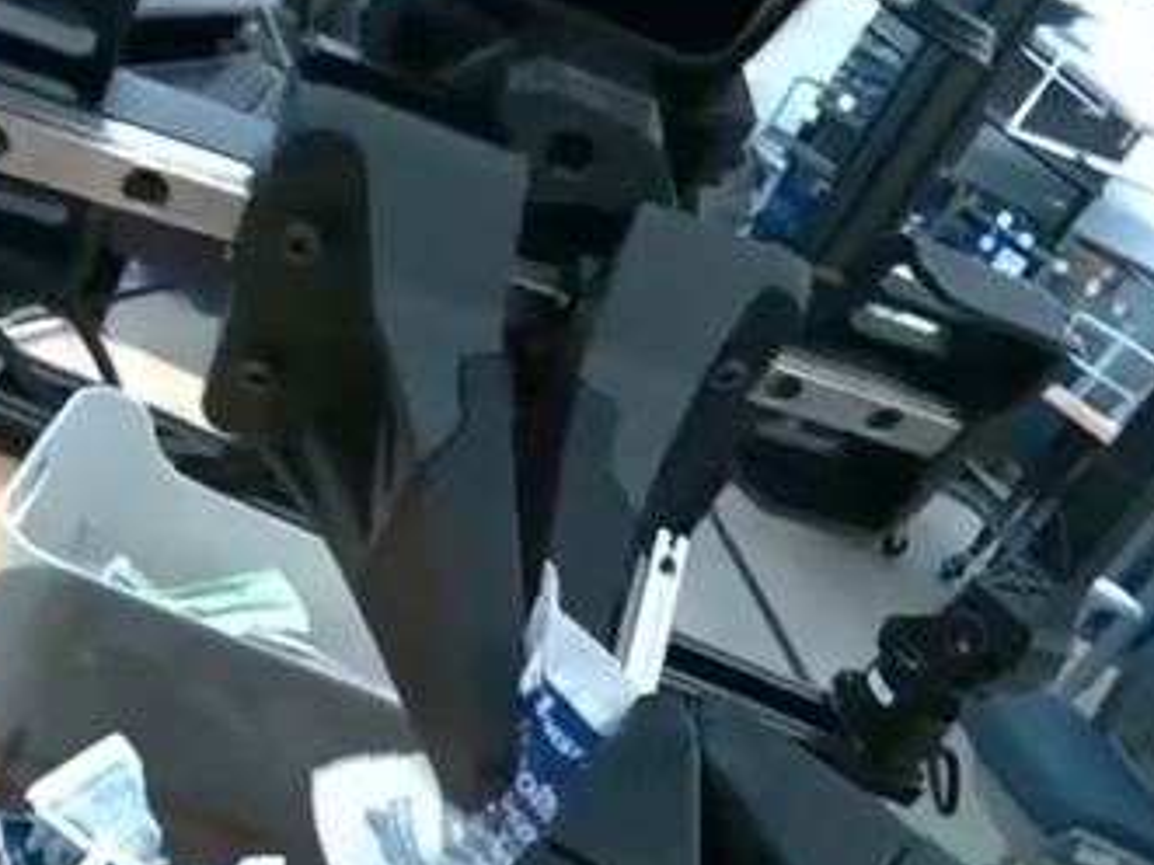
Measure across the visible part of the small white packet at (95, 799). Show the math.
Actual span ≈ 3.2 cm
Endpoints: (71, 757), (124, 851)
Span in the image = √((124 − 71)² + (851 − 757)²) = 108 px
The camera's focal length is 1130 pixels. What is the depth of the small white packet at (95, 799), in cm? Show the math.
Distance = focal length × actual span / span in the image = 1130 × 3.2 / 108 = 33.5 cm
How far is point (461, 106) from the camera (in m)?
0.16
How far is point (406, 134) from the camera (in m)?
0.14
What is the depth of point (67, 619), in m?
0.35
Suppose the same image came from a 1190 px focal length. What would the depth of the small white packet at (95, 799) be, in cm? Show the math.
Distance = focal length × actual span / span in the image = 1190 × 3.2 / 108 = 35.3 cm
